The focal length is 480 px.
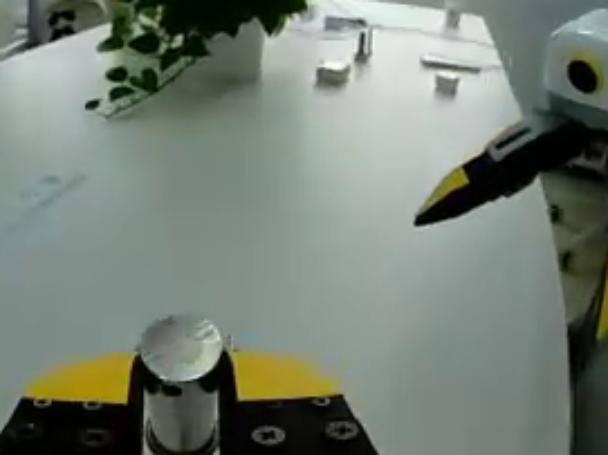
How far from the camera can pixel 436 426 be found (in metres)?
0.319

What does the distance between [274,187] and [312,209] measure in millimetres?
63

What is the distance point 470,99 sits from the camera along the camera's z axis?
88.6 cm

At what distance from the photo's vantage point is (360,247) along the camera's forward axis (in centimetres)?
48.6

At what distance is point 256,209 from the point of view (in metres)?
0.526

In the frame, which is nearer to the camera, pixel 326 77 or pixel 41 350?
pixel 41 350

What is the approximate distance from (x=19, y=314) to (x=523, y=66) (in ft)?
7.999

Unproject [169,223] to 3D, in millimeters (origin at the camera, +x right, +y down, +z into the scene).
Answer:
(-141, -4, 488)

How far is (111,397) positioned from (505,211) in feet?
1.818

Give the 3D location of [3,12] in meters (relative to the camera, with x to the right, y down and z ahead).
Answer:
(-1.994, -1.445, 2.494)

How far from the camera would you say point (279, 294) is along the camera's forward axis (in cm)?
42.0

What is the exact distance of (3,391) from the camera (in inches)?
11.37

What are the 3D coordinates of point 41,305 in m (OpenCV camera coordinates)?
(-0.222, 0.076, 0.366)

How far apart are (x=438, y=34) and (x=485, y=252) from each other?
1.080 meters

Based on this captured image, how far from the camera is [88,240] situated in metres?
0.449

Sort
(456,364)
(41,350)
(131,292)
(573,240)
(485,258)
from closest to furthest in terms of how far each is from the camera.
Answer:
(41,350), (456,364), (131,292), (485,258), (573,240)

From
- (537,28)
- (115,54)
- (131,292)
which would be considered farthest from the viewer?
(537,28)

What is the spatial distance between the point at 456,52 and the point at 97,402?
1297 millimetres

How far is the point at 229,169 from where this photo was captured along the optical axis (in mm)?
594

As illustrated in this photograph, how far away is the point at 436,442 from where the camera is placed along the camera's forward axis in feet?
1.011

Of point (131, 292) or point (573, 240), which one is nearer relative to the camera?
point (131, 292)

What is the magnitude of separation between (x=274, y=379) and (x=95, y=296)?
0.337 m

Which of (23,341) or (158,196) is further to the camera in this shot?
(158,196)
